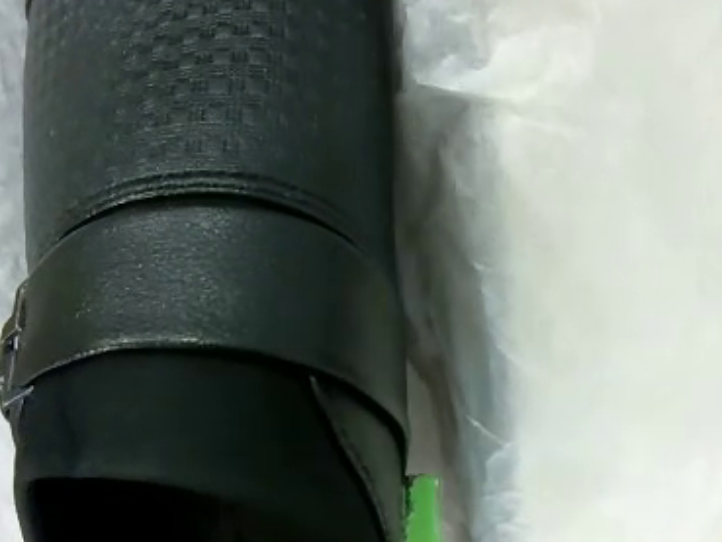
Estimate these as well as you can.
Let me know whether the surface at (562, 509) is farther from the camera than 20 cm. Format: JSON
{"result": false}

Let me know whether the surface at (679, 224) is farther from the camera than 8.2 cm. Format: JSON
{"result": true}

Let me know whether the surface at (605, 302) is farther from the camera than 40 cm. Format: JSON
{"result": false}

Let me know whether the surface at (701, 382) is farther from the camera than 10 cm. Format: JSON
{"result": true}

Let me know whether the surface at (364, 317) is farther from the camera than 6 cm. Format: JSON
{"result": true}

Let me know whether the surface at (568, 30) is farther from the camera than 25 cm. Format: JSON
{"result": false}

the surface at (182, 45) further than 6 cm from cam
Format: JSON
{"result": true}

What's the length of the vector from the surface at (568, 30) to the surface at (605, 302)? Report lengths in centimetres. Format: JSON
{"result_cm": 5.8}

